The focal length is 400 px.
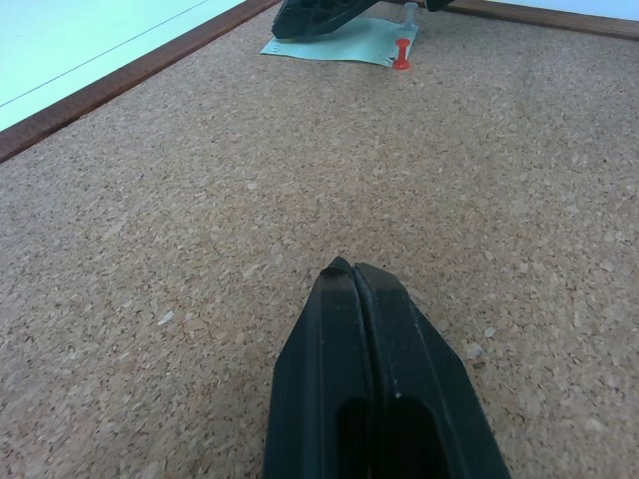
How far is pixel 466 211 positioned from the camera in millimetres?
123

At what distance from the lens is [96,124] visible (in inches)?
6.58

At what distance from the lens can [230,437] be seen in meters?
0.084

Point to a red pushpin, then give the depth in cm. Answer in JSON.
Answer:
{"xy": [401, 55], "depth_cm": 18.2}

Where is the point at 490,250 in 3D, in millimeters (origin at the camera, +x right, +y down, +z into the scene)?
(49, 3, 113)

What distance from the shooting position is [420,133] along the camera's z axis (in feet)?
0.493

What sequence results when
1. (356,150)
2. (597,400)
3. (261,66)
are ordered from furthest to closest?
1. (261,66)
2. (356,150)
3. (597,400)

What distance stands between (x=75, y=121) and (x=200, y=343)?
0.130 metres

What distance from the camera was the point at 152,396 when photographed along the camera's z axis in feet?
0.297

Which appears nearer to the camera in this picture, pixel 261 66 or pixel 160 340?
pixel 160 340

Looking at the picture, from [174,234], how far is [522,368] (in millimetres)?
103

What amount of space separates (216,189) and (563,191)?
0.115 meters

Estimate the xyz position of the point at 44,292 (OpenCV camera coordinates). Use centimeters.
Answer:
(-7.8, 1.4, 11.1)

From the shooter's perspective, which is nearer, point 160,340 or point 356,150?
point 160,340

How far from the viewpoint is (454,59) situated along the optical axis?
0.615ft

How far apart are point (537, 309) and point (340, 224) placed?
5.9 cm

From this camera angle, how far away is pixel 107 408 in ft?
0.292

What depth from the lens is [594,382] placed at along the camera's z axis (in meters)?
0.088
